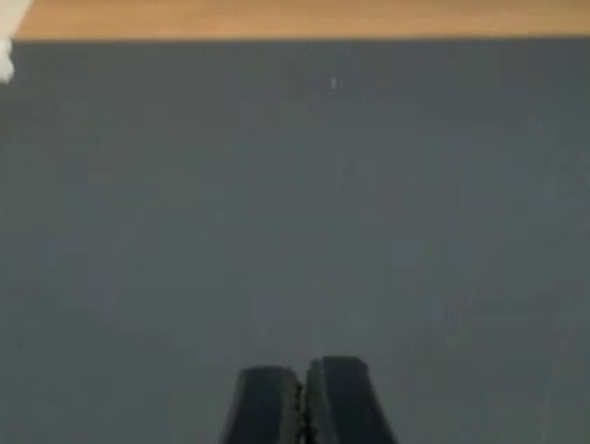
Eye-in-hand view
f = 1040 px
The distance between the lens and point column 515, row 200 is 16.5 inches.
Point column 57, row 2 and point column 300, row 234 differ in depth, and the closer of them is point column 300, row 234.
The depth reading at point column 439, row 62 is 18.8 inches.
